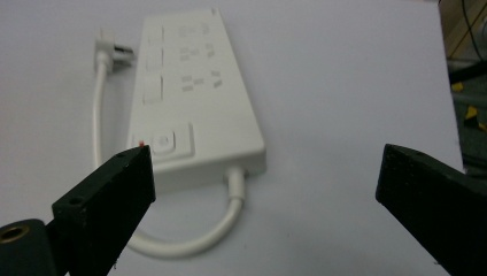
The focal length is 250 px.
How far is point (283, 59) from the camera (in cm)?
25.5
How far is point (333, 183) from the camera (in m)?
0.16
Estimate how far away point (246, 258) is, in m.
0.14
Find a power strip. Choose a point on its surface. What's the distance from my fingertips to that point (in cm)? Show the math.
Where the fingertips would meet: pixel (262, 152), depth: about 11.2 cm
Power strip: pixel (193, 120), depth: about 16.9 cm
Forward = object depth - fingertip depth = 16.9 - 11.2 = 5.7 cm
Right of the fingertips: about -4.2 cm
Down from the fingertips: about -1.8 cm
Straight-line distance = sqrt(forward^2 + right^2 + down^2) = sqrt(5.7^2 + (-4.2)^2 + (-1.8)^2) = 7.3 cm
